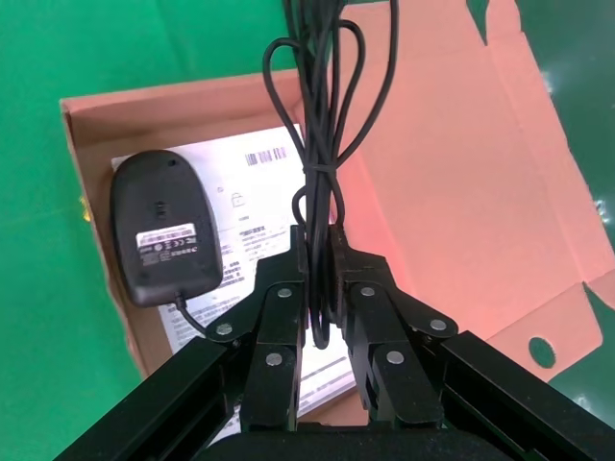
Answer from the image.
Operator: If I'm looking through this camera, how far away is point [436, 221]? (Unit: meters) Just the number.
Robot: 0.31
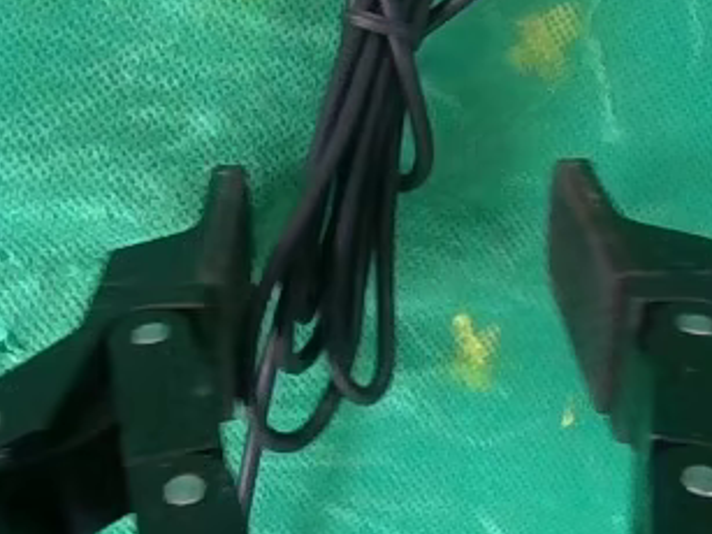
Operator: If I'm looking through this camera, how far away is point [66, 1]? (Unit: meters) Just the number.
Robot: 0.14
